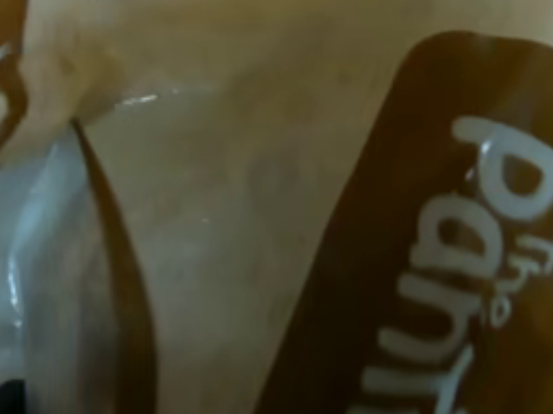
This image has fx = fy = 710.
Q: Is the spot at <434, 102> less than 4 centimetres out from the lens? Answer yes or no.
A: no
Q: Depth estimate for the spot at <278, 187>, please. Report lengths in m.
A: 0.089
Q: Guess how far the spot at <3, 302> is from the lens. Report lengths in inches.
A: 4.0
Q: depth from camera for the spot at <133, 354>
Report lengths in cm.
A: 9.1
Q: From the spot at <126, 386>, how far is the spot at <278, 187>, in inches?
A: 1.3
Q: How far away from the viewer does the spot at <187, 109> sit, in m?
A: 0.093
